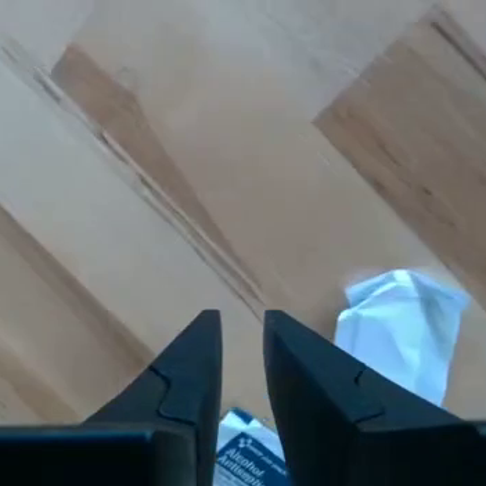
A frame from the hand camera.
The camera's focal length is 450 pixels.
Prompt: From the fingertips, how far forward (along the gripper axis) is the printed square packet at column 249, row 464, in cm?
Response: 3.2cm

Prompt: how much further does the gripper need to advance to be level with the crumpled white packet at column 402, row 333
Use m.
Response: 0.027m

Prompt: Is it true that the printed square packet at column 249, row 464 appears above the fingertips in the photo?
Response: no

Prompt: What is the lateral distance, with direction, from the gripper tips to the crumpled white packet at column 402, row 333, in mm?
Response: 52mm right

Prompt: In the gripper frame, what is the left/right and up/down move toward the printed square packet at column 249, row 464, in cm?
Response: 0.6cm right; 7.8cm down

